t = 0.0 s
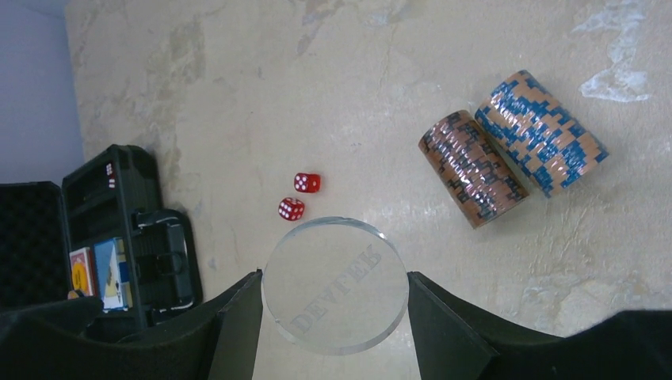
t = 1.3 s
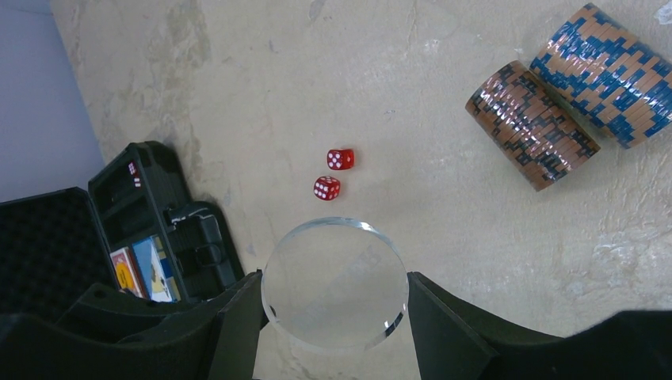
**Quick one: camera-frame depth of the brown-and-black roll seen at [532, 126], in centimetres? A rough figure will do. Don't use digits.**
Nineteen centimetres.

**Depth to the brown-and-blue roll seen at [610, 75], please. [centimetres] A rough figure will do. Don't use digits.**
Sixteen centimetres.

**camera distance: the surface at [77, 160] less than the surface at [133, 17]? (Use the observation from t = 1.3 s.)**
No.

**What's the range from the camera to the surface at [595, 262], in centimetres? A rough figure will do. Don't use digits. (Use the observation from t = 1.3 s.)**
Twenty-two centimetres.

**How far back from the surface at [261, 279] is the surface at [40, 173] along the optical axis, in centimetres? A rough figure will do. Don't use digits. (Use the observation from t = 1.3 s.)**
Forty-four centimetres.

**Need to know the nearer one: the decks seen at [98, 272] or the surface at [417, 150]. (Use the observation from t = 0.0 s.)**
The surface at [417, 150].

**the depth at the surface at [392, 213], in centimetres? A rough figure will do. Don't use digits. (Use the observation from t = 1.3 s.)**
Twenty-nine centimetres.

